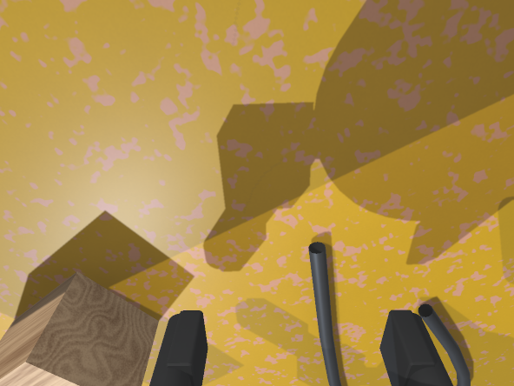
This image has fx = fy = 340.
With respect to the fingers, the block at (74, 350) is located on the left.
For the jaws to reach point (314, 198), they need to travel 0.007 m right, 0.042 m up and 0.021 m forward.
To center on point (345, 94), the arm must translate right.
Depth-wise, along the approach, point (345, 94) lies in front of the fingers by 0.019 m.
